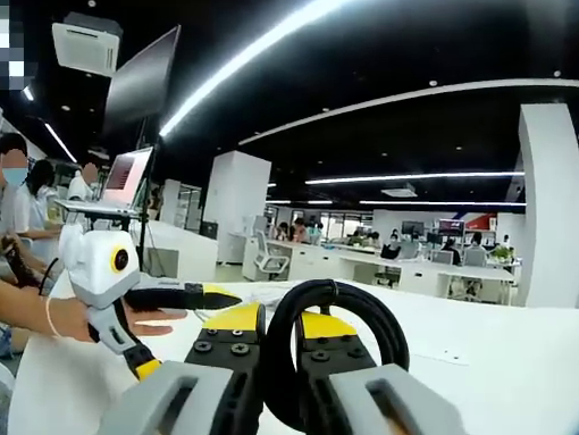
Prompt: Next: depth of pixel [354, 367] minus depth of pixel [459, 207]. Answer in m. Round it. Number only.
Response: -4.7

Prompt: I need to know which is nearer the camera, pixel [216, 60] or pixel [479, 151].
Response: pixel [216, 60]

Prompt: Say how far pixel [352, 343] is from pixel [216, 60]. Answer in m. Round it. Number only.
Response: 3.1

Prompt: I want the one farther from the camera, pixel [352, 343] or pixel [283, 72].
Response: pixel [283, 72]

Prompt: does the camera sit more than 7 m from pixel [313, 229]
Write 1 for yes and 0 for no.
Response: 0

